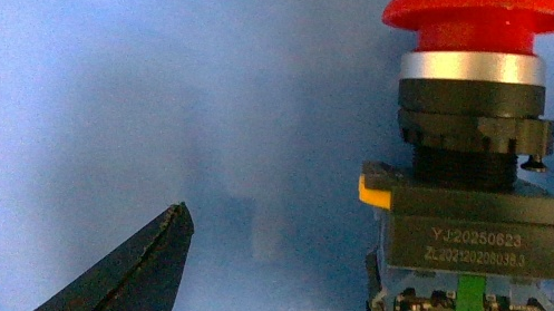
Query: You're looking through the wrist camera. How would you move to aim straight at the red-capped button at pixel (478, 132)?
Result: 1.9 centimetres right, 2.7 centimetres up.
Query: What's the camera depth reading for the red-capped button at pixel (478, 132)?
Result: 7.9 centimetres.
